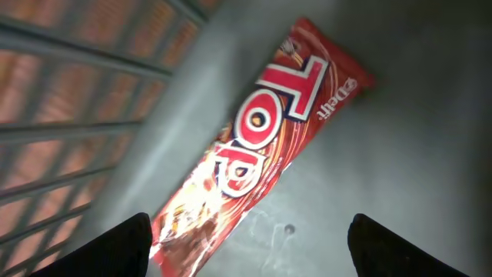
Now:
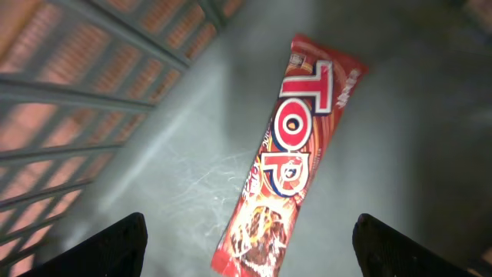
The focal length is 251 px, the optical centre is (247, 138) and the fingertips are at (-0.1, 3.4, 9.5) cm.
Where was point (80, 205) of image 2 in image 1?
[84, 230]
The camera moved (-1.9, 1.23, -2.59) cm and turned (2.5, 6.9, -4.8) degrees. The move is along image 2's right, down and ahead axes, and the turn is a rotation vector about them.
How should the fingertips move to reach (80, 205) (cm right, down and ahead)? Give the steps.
Match in image 1: (84, 230)
Lens distortion: small
With the camera's turn undone = (84, 230) rotated by (-2.5, -6.9, 4.8) degrees = (25, 235)
Shift in x = 25 - 80 = -55 px
Pixels from centre = 25 - 247 = -222 px
Depth = (focal length × move right - pixels from centre × move ahead) / shift = (251 × (-1.9) - (-222) × (-2.59)) / (-55) = (-476.9 - 574.98) / (-55) = -1051.88 / (-55) = 19.1 cm
Right of the camera ≈ -12.9 cm
Down from the camera ≈ 5.2 cm
Offset = (right, down, depth) - fingertips = (-12.9, 5.2, 19.1) - (-0.1, 3.4, 9.5) = (-12.8, 1.8, 9.6) cm
Would the fingertips close on that exact spot? no
